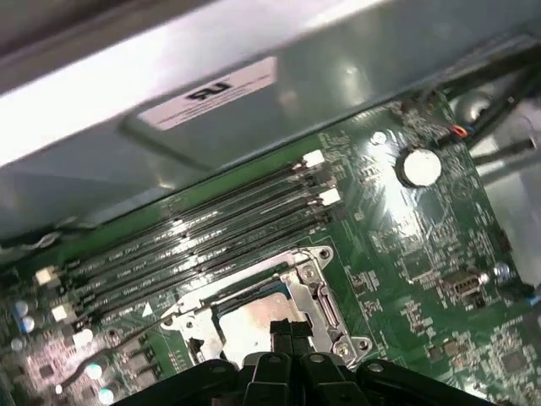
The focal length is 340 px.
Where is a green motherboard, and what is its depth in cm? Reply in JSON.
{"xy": [419, 272], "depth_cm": 18.7}
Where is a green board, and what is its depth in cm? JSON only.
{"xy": [401, 238], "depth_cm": 18.6}
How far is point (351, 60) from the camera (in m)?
0.091
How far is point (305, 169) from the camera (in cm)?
17.5
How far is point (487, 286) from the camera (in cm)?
18.8
